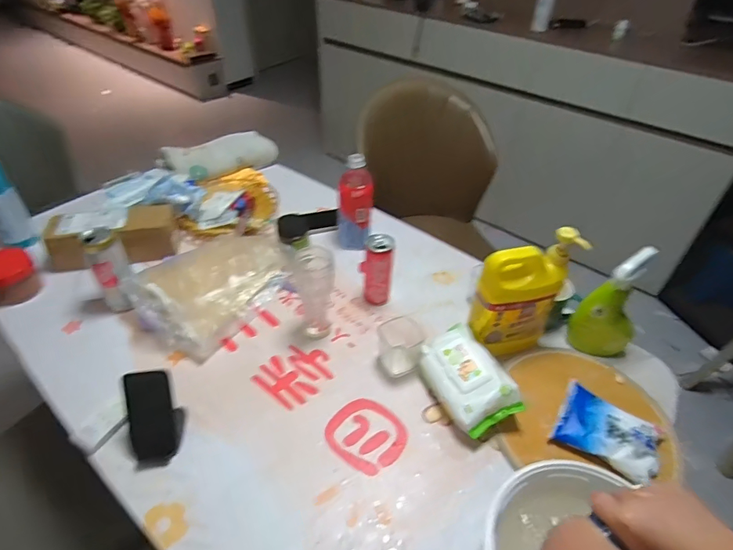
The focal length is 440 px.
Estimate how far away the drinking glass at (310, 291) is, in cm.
80.6
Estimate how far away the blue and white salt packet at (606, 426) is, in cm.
67.4
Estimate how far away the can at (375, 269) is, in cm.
87.5
